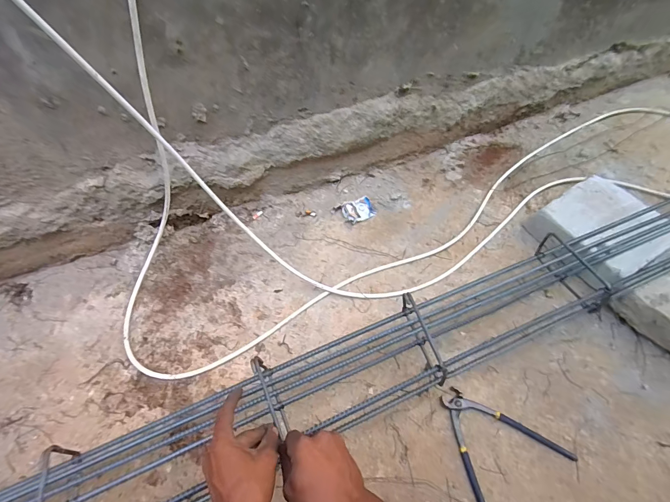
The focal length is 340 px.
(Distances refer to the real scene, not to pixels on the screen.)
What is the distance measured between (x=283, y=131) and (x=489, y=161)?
59.5cm

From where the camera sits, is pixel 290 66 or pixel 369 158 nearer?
pixel 290 66

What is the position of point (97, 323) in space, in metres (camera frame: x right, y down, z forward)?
(-0.496, 0.153, 0.712)

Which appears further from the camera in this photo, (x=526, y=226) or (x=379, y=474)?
(x=526, y=226)

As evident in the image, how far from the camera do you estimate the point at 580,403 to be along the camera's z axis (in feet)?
1.96

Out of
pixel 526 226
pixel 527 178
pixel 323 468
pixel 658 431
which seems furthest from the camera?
pixel 527 178

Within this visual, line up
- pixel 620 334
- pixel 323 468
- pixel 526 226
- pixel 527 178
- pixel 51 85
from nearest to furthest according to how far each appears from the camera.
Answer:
pixel 323 468 < pixel 51 85 < pixel 620 334 < pixel 526 226 < pixel 527 178

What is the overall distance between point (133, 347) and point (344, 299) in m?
0.43

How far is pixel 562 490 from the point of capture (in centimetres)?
52.7

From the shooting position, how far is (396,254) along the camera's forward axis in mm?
787

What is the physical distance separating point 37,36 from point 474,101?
0.89 metres

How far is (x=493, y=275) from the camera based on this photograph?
25.90 inches

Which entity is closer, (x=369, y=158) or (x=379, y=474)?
(x=379, y=474)

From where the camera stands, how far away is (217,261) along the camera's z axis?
2.581 ft

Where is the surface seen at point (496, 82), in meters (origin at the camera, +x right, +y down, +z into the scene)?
(0.418, -0.436, 0.879)

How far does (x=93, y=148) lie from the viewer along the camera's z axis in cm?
61.7

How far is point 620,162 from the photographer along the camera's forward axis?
0.94 meters

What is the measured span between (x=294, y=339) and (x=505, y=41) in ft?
2.73

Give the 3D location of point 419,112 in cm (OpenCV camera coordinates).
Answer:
(20.8, -34.0, 83.9)

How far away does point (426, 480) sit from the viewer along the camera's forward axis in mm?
535

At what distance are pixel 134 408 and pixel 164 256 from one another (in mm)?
327

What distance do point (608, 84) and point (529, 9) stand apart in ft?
1.81

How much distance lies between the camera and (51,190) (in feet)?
2.10
